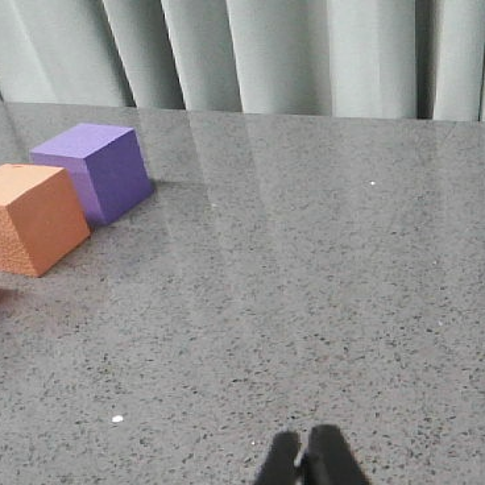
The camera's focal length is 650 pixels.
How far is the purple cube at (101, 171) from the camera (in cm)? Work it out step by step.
Real size ≈ 8.2 cm
Edges: (70, 128), (129, 209)
Size in pixels = √((129 − 70)² + (209 − 128)²) = 100 px
Depth = focal length × real size / size in pixels = 650 × 8.2 / 100 = 53.3 cm
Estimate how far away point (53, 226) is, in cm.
48.1
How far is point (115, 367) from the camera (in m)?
0.382
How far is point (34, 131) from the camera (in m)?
0.733
